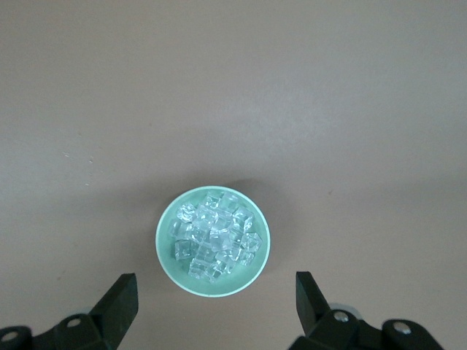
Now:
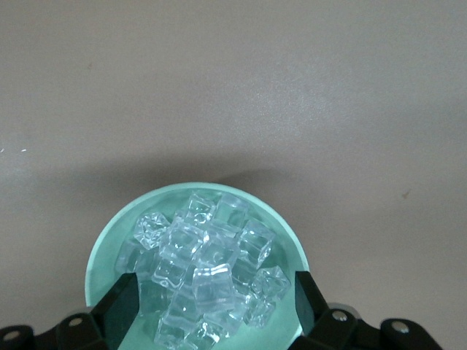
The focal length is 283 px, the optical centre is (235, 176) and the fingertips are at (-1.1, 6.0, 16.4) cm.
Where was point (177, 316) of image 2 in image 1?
[201, 260]
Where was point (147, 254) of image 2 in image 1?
[184, 225]
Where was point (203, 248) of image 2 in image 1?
[215, 221]
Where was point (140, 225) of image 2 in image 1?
[180, 210]
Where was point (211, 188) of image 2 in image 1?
[218, 189]
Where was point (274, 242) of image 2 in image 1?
[253, 219]
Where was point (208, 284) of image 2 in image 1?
[217, 240]
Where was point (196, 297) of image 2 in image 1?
[211, 246]
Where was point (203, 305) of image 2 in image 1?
[214, 252]
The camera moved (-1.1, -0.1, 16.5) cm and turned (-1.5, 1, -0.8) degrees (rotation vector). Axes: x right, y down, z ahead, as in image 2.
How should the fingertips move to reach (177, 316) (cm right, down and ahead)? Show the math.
Match in image 1: (201, 260)
Lens distortion: small
Without the rotation = (201, 260) rotated by (1.5, -1, 0.8) degrees = (195, 252)
Disparity in y = 252 - 316 = -64 px
Pixels from centre = 252 - 176 = 76 px
Depth = (focal length × move down - pixels from centre × move ahead) / disparity = (283 × (-0.1) - 76 × 16.5) / (-64) = (-28.3 - 1254) / (-64) = -1282.3 / (-64) = 20.0 cm
Right of the camera = (x - centre x) × depth / focal length = (177 - 235) × 20.0 / 283 = -4.1 cm
Down from the camera = (y - centre y) × depth / focal length = (316 - 176) × 20.0 / 283 = 9.9 cm
Offset = (right, down, depth) - fingertips = (-4.1, 9.9, 20.0) - (-1.1, 6.0, 16.4) = (-3.0, 3.9, 3.6) cm
Between the fingers? no
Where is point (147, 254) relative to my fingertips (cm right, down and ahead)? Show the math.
Match in image 1: (184, 225)
Lens distortion: small
Without the rotation = (184, 225) rotated by (1.5, -1, 0.8) degrees = (178, 217)
Disparity in y = 217 - 254 = -37 px
Pixels from centre = 217 - 176 = 41 px
Depth = (focal length × move down - pixels from centre × move ahead) / disparity = (283 × (-0.1) - 41 × 16.5) / (-37) = (-28.3 - 676.5) / (-37) = -704.8 / (-37) = 19.0 cm
Right of the camera = (x - centre x) × depth / focal length = (147 - 235) × 19.0 / 283 = -5.9 cm
Down from the camera = (y - centre y) × depth / focal length = (254 - 176) × 19.0 / 283 = 5.2 cm
Offset = (right, down, depth) - fingertips = (-5.9, 5.2, 19.0) - (-1.1, 6.0, 16.4) = (-4.8, -0.8, 2.6) cm
Between the fingers? no
